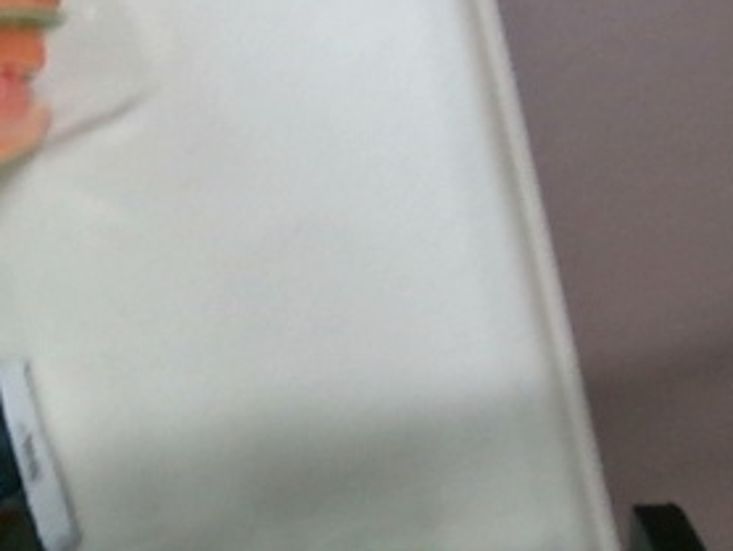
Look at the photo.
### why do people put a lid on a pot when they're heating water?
the lid traps heat and steam, so the water boils faster.

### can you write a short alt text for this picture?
a blurry close-up of a pale, flat surface with a raised edge, with a few partly visible items around the sides.

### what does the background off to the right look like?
a plain, dull purplish-brown surface

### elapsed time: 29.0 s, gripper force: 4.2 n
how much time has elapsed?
29.0 seconds have elapsed.

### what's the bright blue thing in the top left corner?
it's not blue, it's mostly orange

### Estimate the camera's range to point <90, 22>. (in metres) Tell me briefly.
Looking through the camera, point <90, 22> is about 0.296 metres away.

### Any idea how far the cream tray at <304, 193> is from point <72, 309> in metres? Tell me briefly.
The distance of the cream tray at <304, 193> from point <72, 309> is about 0.076 metres.

